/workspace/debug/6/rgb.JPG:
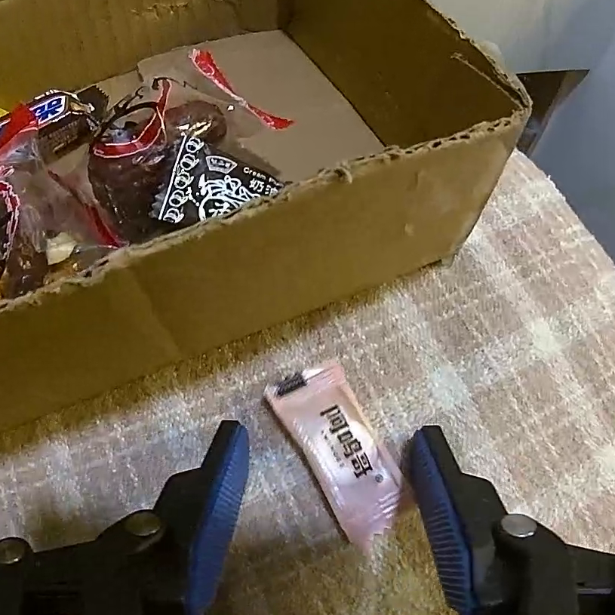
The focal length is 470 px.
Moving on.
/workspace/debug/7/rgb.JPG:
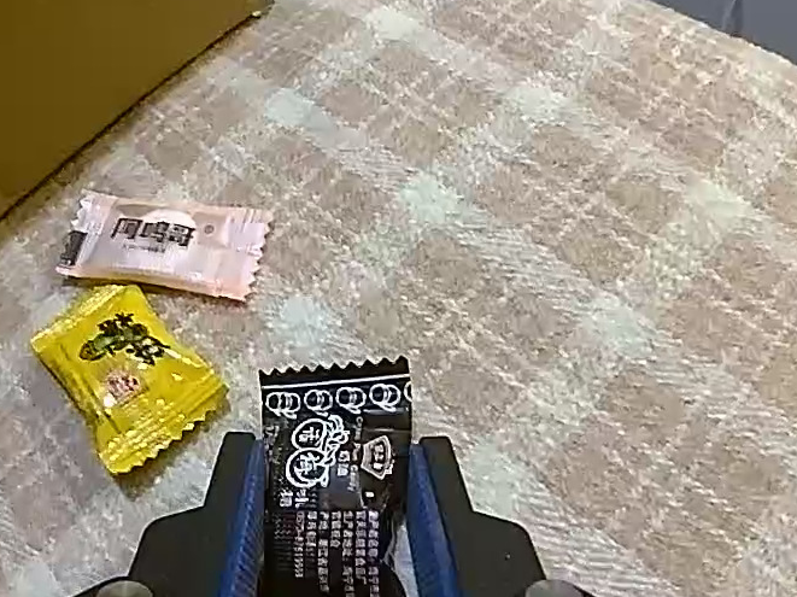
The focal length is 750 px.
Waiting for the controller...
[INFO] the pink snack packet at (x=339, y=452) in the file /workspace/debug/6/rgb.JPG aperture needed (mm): 20
